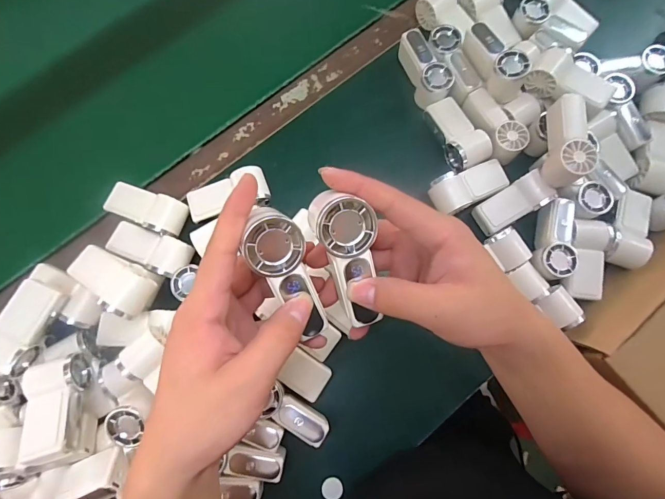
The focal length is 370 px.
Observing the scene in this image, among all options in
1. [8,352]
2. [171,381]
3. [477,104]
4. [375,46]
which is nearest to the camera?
[171,381]

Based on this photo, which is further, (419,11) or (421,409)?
(419,11)

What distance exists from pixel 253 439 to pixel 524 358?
0.267m

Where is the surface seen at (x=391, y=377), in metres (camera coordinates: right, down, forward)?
(0.070, 0.153, 0.429)

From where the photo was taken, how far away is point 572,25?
0.452 metres

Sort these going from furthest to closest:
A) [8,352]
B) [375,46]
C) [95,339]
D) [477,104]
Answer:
[375,46] > [477,104] > [95,339] > [8,352]

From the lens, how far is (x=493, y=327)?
0.237m

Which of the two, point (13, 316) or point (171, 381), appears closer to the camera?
point (171, 381)

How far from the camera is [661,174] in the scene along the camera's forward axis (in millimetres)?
417

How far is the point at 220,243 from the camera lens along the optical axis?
8.87 inches

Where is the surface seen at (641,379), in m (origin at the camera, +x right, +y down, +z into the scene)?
(0.478, 0.202, 0.557)

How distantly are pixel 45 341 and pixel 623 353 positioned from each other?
79.2cm

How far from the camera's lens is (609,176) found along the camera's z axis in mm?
415

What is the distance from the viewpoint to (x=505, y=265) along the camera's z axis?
0.410 metres

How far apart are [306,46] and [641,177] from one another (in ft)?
1.607

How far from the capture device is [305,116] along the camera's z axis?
0.487m

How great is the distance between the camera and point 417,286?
23.2 cm

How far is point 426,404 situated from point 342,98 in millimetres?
396

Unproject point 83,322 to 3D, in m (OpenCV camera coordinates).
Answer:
(-0.268, 0.079, 0.395)

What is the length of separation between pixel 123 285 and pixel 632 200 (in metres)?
0.559

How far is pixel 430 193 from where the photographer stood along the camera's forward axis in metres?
0.435

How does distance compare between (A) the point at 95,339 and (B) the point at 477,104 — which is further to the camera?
(B) the point at 477,104

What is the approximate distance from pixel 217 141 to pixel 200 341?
0.331 metres
